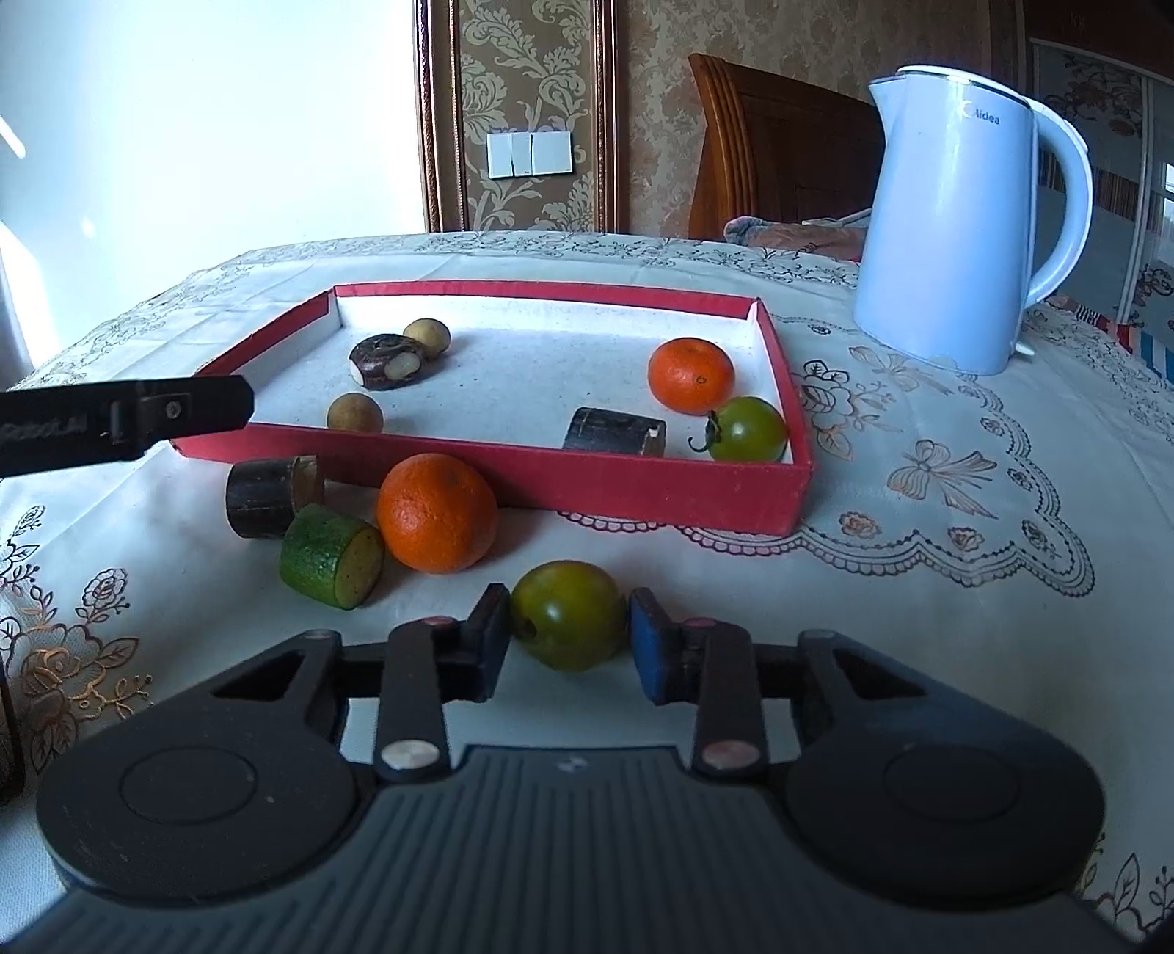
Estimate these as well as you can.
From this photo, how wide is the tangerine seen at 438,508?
0.042 metres
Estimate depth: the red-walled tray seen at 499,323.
0.373 metres
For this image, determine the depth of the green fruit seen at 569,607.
0.128 metres
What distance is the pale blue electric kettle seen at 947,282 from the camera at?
0.319 metres
